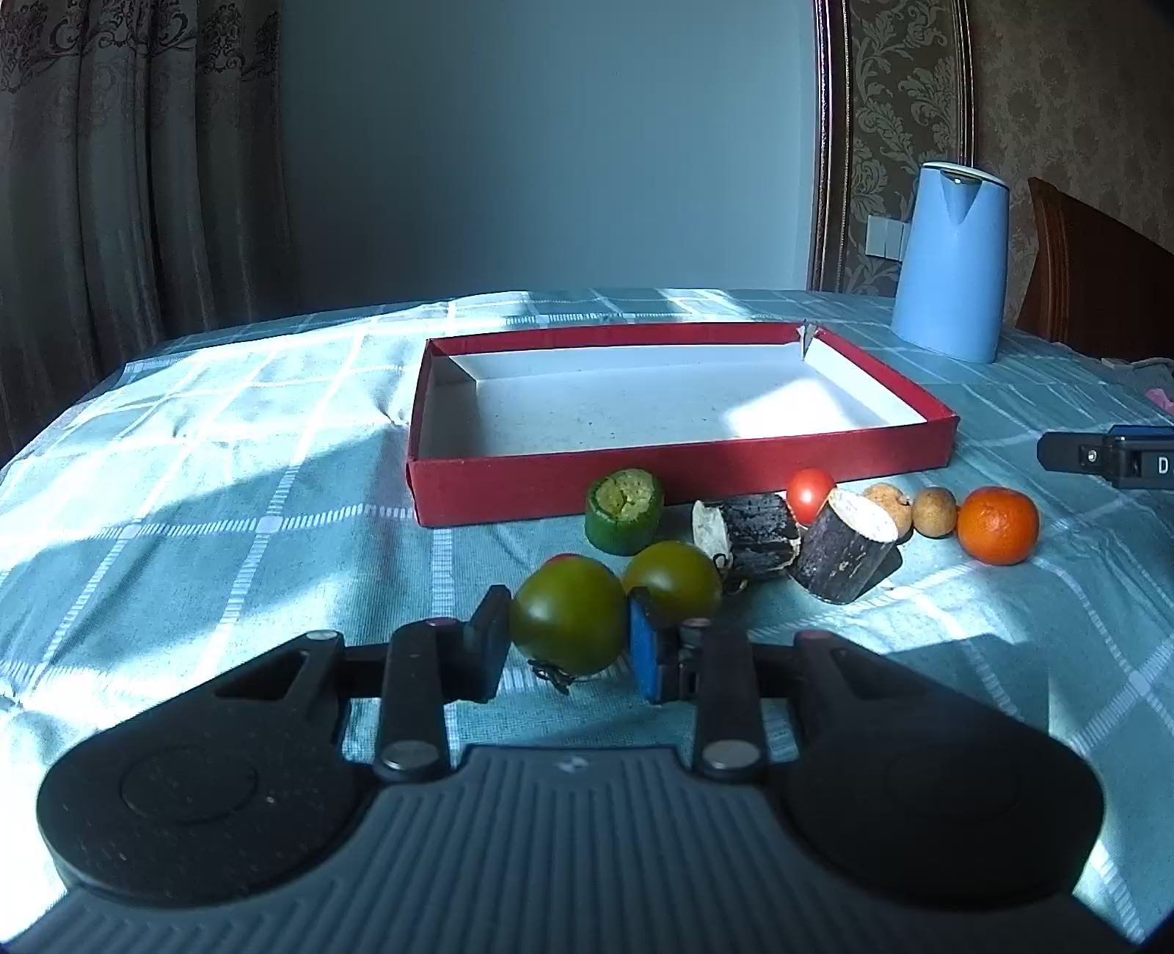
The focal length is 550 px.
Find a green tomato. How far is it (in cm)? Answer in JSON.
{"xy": [569, 614], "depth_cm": 13.8}
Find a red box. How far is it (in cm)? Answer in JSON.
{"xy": [519, 419], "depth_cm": 33.4}
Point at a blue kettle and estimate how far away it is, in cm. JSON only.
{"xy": [952, 286], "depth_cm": 49.4}
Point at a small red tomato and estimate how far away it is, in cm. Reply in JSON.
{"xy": [808, 488], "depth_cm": 23.7}
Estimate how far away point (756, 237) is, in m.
1.089
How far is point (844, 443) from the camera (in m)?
0.255
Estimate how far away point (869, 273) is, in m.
1.010
